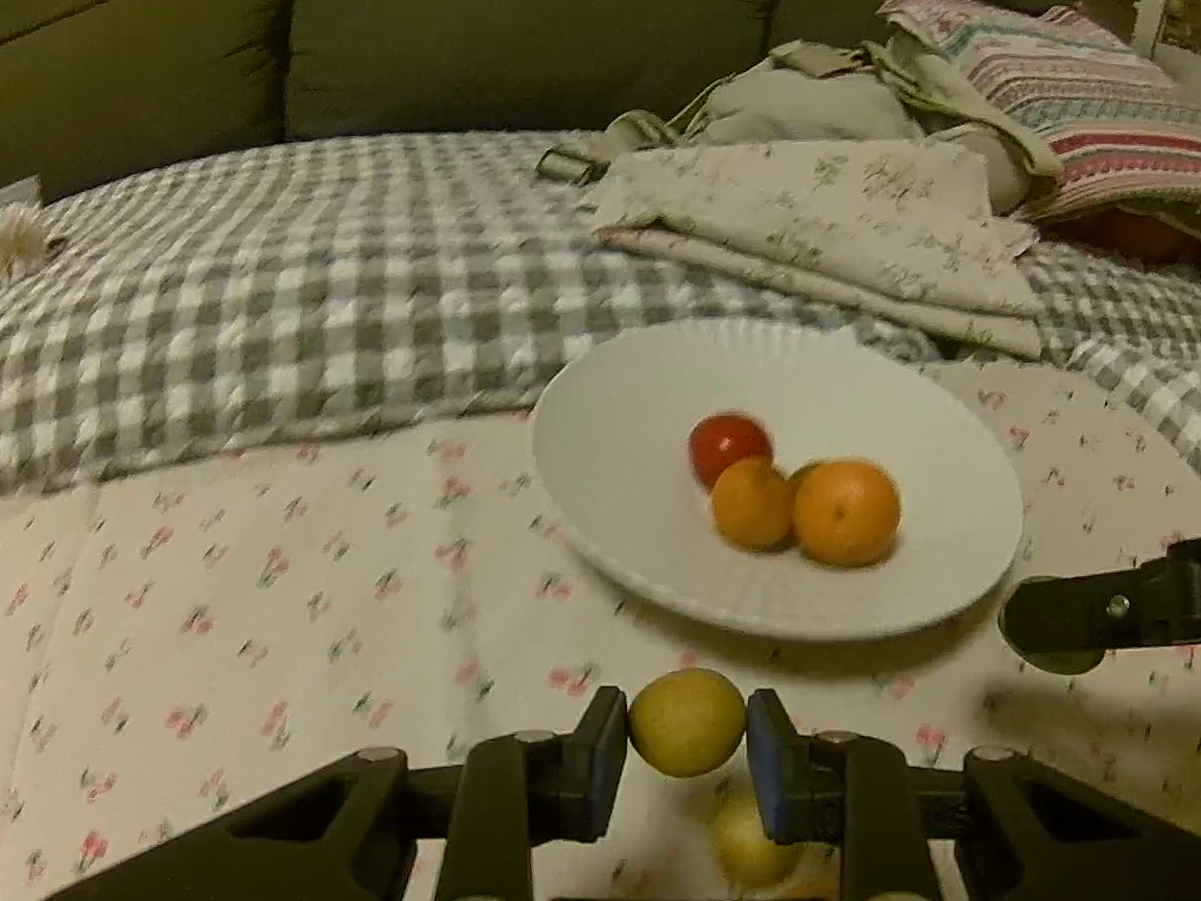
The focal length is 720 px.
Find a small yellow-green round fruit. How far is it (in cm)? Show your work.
Location: (688, 716)
Opposite edges: (687, 669), (687, 777)
Size in the image = 777 − 669 = 108 px
Actual size ≈ 2.4 cm
Distance from the camera = focal length × actual size ÷ size in the image = 720 × 2.4 ÷ 108 = 16.0 cm
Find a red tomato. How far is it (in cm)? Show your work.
Location: (726, 439)
Opposite edges: (690, 462), (762, 427)
Size in the image = √((762 − 690)² + (462 − 427)²) = 80 px
Actual size ≈ 3.5 cm
Distance from the camera = focal length × actual size ÷ size in the image = 720 × 3.5 ÷ 80 = 31.5 cm
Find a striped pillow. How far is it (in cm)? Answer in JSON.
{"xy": [1126, 135], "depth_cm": 48.0}
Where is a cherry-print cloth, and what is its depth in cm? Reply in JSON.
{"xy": [150, 651], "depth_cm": 22.3}
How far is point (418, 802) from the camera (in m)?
0.088
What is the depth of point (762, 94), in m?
0.592
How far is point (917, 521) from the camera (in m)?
0.300
